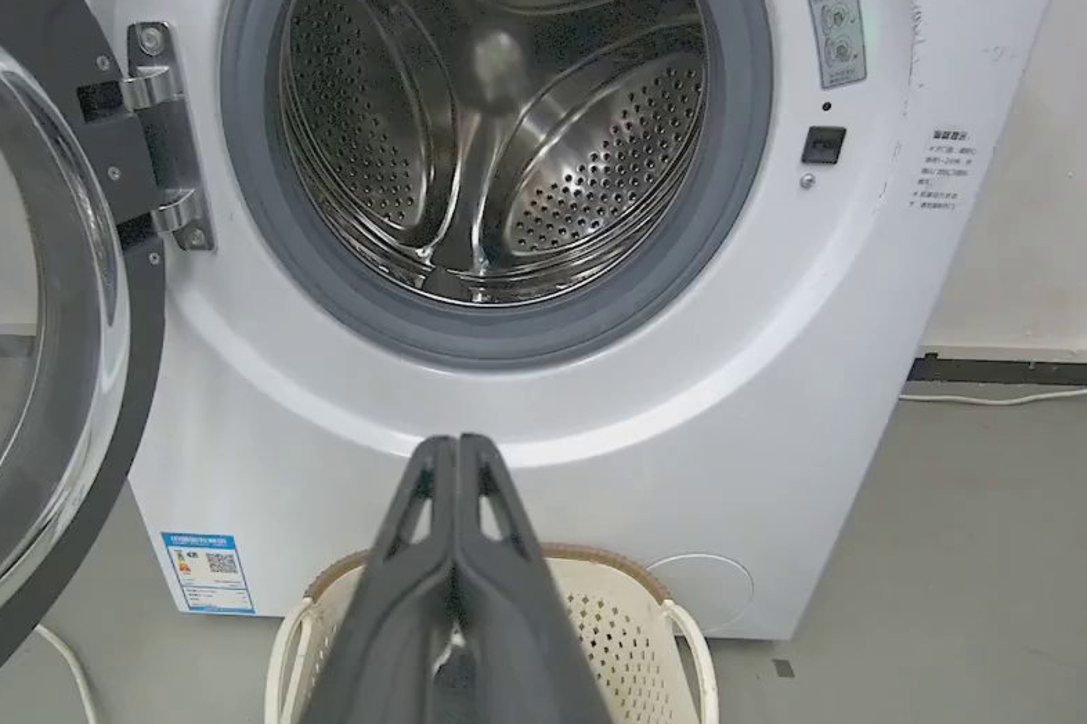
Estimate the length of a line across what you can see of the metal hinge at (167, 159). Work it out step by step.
True size ≈ 13.8 cm
Endpoints: (140, 22), (185, 249)
Apparent size = √((185 - 140)² + (249 - 22)²) = 231 px
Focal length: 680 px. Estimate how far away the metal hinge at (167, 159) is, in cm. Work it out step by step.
Depth = focal length · true size / apparent size = 680 · 13.8 / 231 = 40.6 cm
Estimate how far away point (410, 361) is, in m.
0.511
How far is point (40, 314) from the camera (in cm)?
34.1
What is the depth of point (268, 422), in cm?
52.7
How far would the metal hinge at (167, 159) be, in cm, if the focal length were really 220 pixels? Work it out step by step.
Depth = focal length · true size / apparent size = 220 · 13.8 / 231 = 13.1 cm
